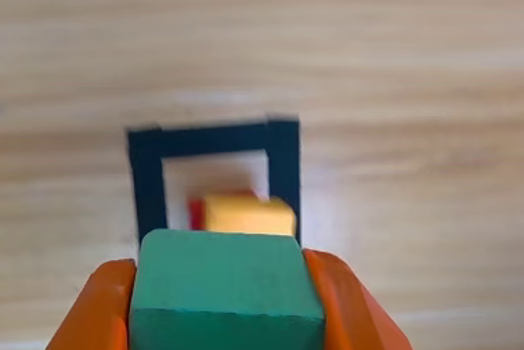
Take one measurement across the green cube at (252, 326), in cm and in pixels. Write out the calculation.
True span ≈ 4.0 cm
Edge pixels: (130, 321), (322, 330)
Span in pixels = √((322 - 130)² + (330 - 321)²) = 192 px
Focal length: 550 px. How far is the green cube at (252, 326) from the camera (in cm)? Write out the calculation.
Depth = focal length · true span / span in pixels = 550 · 4.0 / 192 = 11.5 cm
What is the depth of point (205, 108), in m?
0.326
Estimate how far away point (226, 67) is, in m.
0.321
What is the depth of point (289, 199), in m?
0.340
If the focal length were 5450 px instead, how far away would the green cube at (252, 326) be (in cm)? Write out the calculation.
Depth = focal length · true span / span in pixels = 5450 · 4.0 / 192 = 113.5 cm
